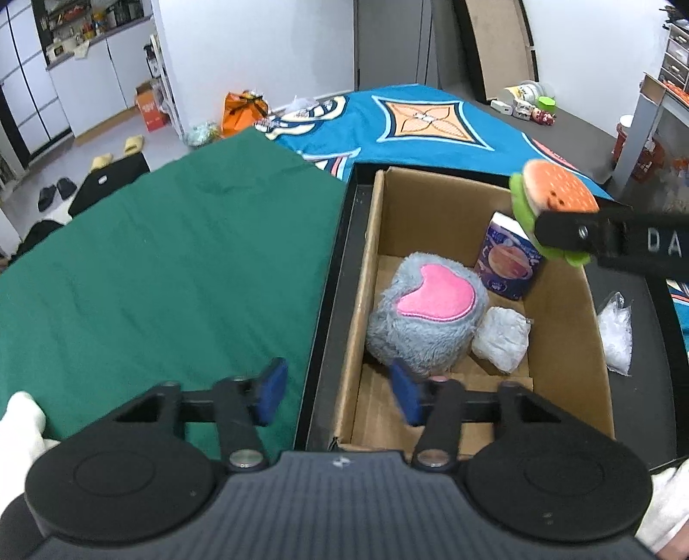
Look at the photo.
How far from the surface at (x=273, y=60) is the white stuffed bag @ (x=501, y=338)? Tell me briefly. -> Somewhere around 150.8cm.
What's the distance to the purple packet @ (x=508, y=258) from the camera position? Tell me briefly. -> Roughly 23.3cm.
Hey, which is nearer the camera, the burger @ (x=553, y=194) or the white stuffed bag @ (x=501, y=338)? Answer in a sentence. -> The burger is nearer the lens.
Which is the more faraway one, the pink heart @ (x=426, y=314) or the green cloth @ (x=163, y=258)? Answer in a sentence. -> The green cloth is more distant.
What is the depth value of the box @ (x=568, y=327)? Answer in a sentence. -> Its depth is about 17.8cm.
